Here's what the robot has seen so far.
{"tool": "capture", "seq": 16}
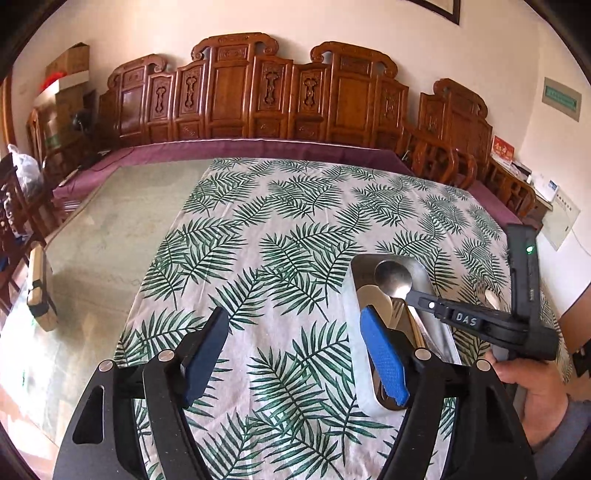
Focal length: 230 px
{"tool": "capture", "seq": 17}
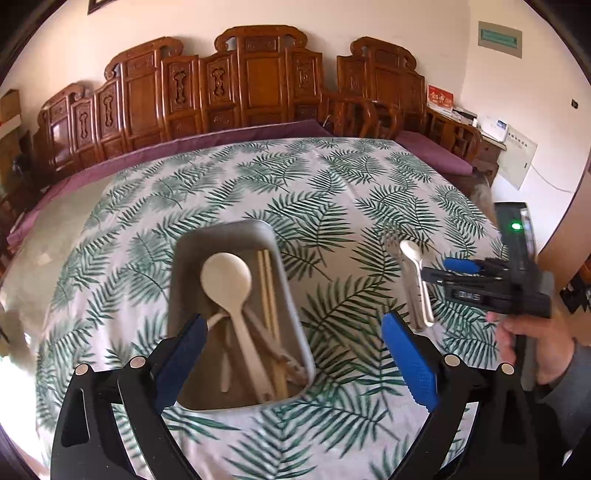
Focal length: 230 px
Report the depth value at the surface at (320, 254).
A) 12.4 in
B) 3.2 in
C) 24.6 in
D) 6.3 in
A
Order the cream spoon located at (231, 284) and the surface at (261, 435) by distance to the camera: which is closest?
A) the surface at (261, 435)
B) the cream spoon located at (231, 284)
A
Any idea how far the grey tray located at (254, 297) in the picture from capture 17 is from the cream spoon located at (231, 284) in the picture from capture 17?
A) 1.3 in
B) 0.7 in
A
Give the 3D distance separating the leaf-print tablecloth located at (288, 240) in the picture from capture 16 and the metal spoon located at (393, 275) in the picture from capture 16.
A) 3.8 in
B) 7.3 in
B
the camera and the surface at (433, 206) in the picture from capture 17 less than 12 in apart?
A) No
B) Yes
A
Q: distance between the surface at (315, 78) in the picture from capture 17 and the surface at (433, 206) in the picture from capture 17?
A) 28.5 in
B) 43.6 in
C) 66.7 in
B
